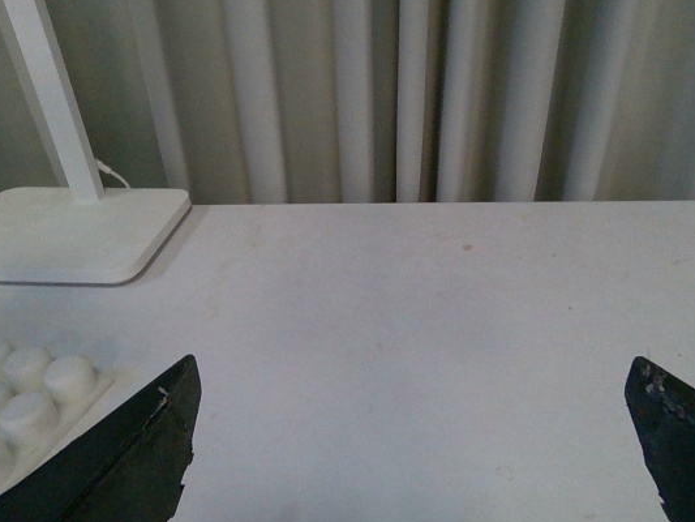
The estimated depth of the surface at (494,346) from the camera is 14.8 in.
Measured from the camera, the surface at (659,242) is 19.5 in away.
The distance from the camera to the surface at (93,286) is 18.1 in.
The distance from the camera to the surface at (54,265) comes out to 17.9 in.
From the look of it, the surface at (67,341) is 15.6 in from the camera.
